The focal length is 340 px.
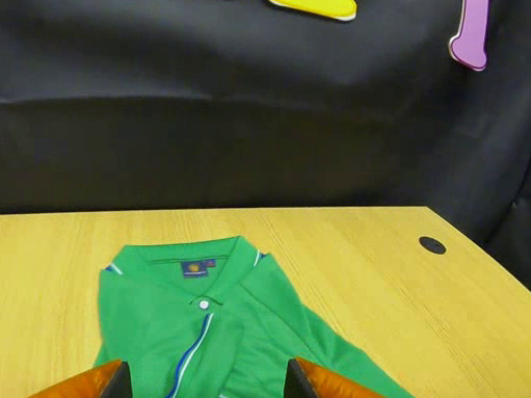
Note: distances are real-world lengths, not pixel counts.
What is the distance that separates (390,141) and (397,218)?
139mm

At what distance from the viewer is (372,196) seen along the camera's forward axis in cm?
56.1

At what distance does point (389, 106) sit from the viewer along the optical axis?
1.599ft

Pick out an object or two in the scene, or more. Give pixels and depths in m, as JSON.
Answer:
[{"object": "green polo shirt", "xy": [218, 335], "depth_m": 0.257}]

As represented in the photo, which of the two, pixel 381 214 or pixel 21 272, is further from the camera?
pixel 381 214

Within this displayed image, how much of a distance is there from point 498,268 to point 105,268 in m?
0.55

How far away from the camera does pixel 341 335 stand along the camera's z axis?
10.57 inches

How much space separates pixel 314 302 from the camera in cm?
30.9

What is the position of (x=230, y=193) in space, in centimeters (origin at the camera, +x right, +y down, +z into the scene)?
(-5.0, -0.9, 48.9)

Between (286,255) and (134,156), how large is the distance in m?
0.24

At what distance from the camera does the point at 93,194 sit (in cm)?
41.3

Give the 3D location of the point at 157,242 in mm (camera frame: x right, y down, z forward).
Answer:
(-130, 59, 382)

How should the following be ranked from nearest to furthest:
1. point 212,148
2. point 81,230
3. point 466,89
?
point 81,230 → point 212,148 → point 466,89

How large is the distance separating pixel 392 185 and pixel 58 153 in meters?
0.52

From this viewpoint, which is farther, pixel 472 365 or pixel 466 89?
pixel 466 89

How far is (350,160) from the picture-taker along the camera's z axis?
52.2 cm

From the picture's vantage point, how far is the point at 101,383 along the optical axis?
0.330 ft

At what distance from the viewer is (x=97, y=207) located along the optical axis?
0.42 m
